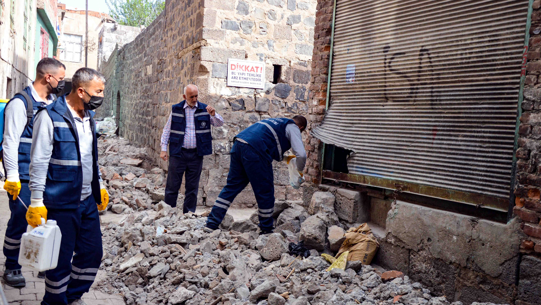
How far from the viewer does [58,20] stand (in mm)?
24391

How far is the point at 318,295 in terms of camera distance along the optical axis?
11.0 ft

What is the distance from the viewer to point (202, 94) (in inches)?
273

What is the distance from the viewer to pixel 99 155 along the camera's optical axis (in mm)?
11875

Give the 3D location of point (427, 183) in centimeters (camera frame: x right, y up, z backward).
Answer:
(137, -27, -370)

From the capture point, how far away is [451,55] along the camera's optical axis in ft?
11.8

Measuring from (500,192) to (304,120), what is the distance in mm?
2604

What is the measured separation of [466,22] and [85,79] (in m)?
2.99

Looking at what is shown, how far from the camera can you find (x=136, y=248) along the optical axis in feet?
15.3

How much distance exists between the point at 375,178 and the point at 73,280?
9.27ft

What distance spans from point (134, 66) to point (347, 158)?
10229 millimetres

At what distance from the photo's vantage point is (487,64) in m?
3.30

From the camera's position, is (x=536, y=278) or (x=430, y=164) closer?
(x=536, y=278)

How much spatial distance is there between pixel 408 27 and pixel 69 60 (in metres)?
31.8

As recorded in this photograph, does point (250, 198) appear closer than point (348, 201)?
No

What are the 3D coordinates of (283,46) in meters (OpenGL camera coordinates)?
(0.24, 1.87, -7.54)

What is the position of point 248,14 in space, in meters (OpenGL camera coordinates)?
(-0.38, 2.33, -7.22)

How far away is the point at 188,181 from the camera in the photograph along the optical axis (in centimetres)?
623

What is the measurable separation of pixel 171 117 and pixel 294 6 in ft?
10.3

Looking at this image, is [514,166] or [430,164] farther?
[430,164]

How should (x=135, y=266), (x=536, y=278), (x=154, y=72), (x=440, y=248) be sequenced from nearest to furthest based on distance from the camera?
(x=536, y=278), (x=440, y=248), (x=135, y=266), (x=154, y=72)

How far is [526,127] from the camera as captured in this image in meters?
2.94

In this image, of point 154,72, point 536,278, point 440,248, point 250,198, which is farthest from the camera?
point 154,72
